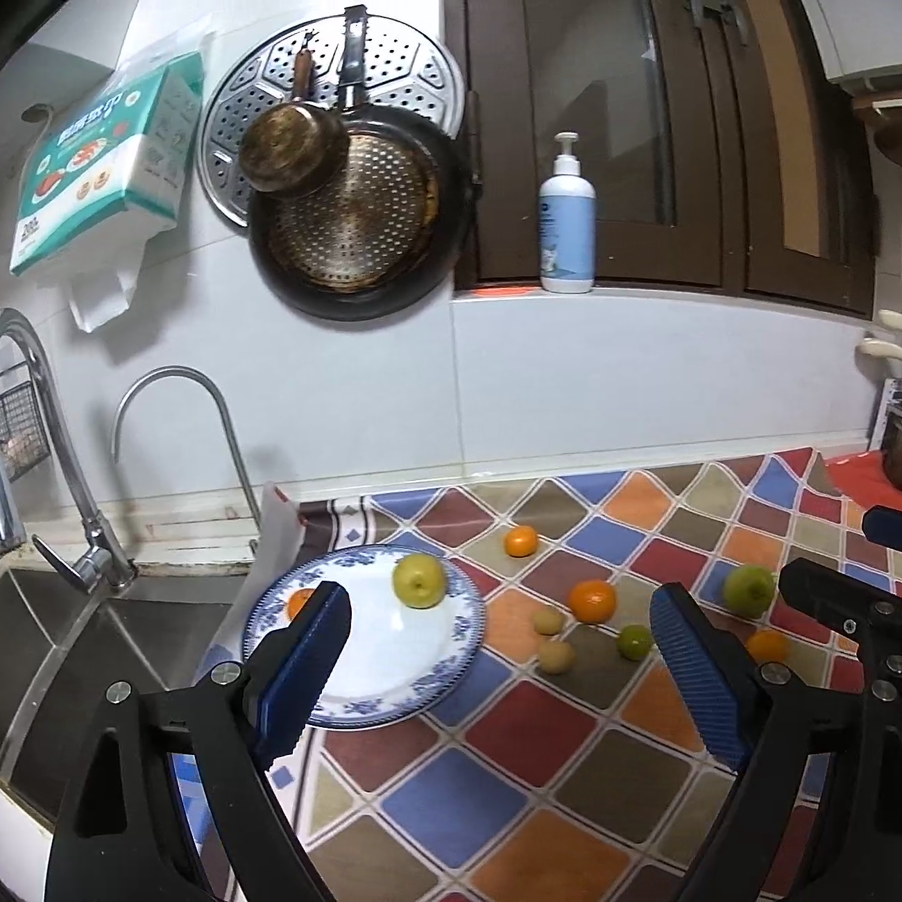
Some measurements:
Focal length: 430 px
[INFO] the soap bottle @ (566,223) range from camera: 39.0 cm
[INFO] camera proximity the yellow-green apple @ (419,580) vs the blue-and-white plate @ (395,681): the blue-and-white plate
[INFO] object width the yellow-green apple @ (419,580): 4.9 cm
